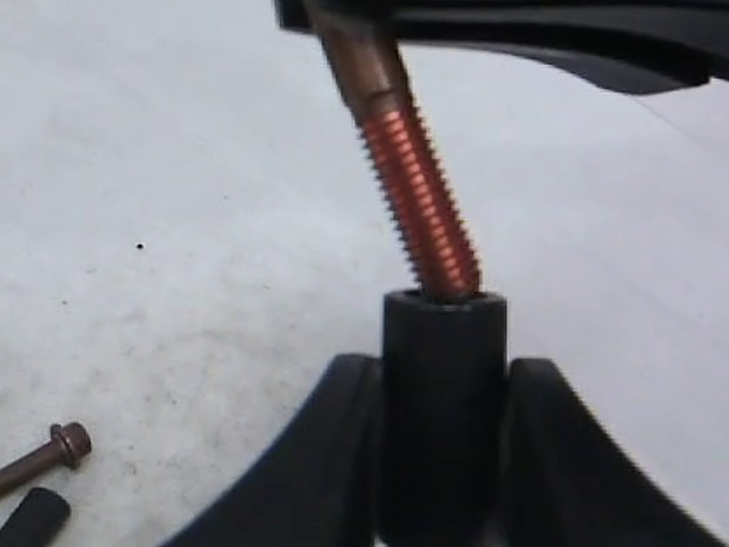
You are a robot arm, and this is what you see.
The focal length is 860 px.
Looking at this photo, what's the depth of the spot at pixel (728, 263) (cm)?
~61.7 cm.

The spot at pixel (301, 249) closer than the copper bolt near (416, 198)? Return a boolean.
False

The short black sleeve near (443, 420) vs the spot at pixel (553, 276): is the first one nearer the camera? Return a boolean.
True

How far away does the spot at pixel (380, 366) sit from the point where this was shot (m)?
~0.113 m.

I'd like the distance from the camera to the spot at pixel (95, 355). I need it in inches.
~16.1 in.

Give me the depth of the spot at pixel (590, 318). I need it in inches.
~20.8 in.

